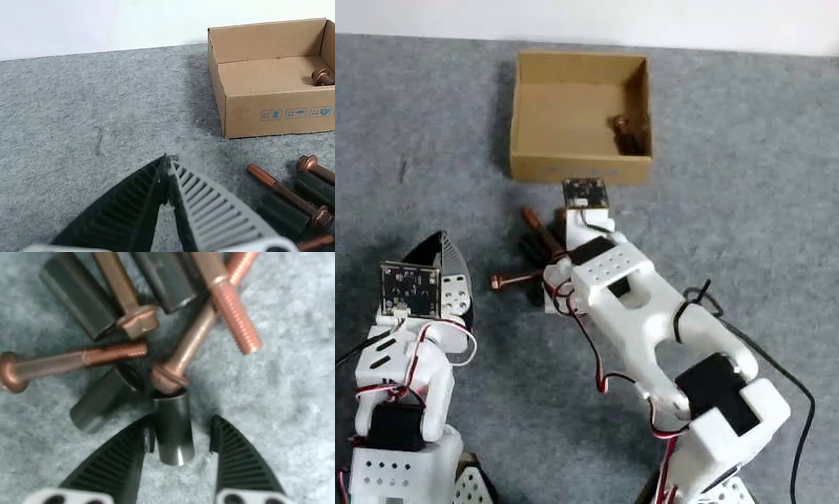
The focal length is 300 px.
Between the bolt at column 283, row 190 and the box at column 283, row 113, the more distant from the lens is the box.
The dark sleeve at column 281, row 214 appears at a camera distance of 20.7 cm.
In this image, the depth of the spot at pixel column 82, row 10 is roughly 42.6 cm.
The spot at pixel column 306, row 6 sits 41.3 cm from the camera.
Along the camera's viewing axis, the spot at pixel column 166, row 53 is 43.7 cm out.
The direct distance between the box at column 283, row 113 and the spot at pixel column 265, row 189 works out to 7.0 cm.
